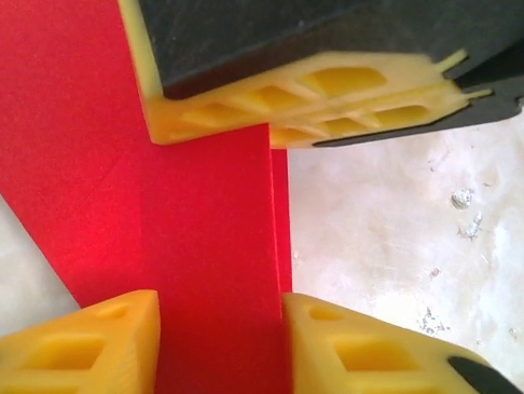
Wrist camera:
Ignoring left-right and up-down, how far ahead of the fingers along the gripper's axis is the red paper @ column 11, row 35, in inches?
2.2
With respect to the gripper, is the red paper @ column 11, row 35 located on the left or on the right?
left
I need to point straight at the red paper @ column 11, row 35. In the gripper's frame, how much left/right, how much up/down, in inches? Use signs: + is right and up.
(-2.4, 2.0)
